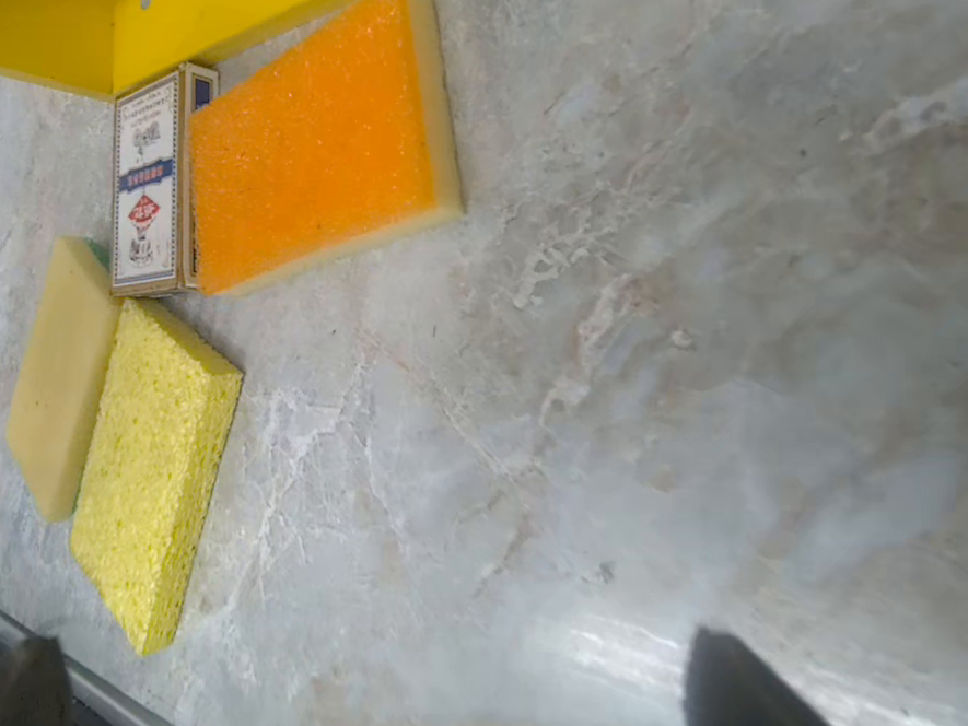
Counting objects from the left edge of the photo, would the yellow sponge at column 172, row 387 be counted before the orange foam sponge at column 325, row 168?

yes

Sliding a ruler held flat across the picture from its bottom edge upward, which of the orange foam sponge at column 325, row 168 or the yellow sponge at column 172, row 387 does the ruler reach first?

the yellow sponge

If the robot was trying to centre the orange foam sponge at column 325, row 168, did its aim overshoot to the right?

yes

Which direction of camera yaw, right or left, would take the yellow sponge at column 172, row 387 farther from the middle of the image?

right

